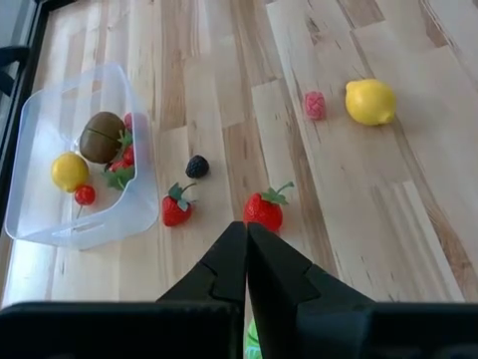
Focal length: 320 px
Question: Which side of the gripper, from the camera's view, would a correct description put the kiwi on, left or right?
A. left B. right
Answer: A.

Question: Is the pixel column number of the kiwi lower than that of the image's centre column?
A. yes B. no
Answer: A.

